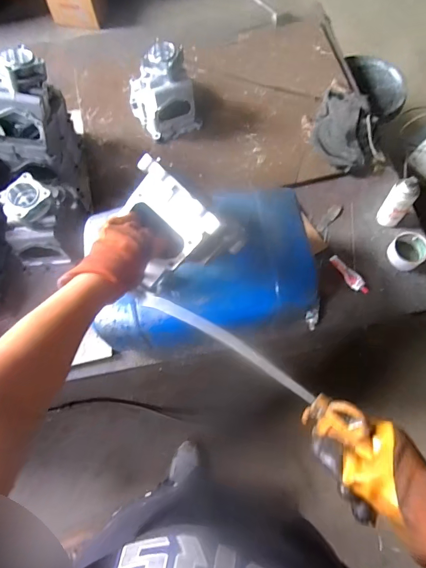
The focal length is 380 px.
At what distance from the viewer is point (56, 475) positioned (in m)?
1.188

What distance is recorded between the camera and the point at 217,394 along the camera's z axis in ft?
4.227

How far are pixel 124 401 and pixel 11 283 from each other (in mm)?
561

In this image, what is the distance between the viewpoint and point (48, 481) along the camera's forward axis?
3.859ft

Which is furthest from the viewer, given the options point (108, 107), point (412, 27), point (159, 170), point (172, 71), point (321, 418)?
point (412, 27)

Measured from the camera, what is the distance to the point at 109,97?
3.899 feet

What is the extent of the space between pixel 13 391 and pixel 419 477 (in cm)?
34.0

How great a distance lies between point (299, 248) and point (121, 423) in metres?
0.890

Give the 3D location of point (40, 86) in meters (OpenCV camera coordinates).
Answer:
(-0.395, -0.453, 0.868)

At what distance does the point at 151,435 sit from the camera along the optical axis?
128.2 cm

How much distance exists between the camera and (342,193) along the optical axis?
1.043m

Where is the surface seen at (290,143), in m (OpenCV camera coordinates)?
(0.227, -0.410, 1.110)

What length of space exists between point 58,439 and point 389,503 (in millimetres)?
1162

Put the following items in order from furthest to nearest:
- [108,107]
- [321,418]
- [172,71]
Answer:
[108,107] > [172,71] > [321,418]

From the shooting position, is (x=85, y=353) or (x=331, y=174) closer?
(x=85, y=353)

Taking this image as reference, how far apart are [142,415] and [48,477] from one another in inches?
13.11

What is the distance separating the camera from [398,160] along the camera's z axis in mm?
1166

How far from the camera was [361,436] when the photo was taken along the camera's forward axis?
1.164 ft

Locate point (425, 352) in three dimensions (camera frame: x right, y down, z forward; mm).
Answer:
(738, 239, 1318)

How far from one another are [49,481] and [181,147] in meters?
1.097

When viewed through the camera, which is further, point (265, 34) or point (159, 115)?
point (265, 34)

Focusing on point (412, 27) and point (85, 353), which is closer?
point (85, 353)

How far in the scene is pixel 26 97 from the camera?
835 mm
